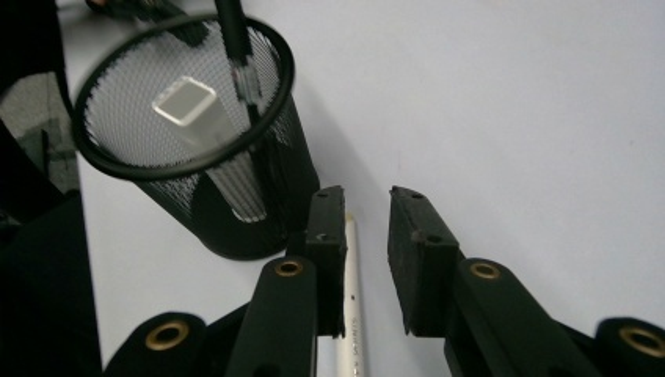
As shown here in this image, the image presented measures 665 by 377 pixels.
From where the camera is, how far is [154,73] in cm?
16.2

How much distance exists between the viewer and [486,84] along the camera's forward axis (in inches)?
9.64

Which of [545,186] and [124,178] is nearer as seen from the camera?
[124,178]

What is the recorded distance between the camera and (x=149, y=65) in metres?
0.159

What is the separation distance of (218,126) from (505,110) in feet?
0.625

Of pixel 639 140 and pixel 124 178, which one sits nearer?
pixel 124 178

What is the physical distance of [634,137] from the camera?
0.693 ft

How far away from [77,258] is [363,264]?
0.865 ft

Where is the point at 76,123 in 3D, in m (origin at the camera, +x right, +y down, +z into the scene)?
(-0.100, -0.025, 0.132)

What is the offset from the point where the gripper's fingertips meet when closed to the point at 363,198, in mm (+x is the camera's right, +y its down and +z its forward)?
(10, 0, 98)

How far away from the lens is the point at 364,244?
19.6 centimetres

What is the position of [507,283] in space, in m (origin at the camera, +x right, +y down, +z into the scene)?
(0.033, 0.018, 0.064)

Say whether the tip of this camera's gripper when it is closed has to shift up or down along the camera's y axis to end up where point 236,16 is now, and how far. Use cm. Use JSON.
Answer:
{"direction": "up", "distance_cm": 7.8}

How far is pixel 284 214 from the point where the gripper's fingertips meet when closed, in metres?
0.077

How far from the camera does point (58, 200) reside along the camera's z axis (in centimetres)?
45.1

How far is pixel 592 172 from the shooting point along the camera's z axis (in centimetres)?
20.3

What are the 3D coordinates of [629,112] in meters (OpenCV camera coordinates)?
(0.194, -0.050, 0.221)

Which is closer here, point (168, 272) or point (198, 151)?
point (198, 151)

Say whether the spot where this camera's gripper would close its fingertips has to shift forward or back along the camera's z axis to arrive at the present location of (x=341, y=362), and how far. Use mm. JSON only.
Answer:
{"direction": "forward", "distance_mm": 45}

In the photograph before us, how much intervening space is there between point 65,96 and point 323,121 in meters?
0.371

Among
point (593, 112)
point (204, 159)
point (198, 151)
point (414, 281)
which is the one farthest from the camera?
point (593, 112)

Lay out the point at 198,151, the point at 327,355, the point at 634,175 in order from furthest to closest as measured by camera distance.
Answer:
1. the point at 634,175
2. the point at 327,355
3. the point at 198,151

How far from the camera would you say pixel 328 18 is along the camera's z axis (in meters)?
0.300

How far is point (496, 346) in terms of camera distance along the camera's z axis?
0.052 meters

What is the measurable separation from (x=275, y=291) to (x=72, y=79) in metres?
0.339

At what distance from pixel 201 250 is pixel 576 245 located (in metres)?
0.212

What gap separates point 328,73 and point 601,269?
21.5 centimetres
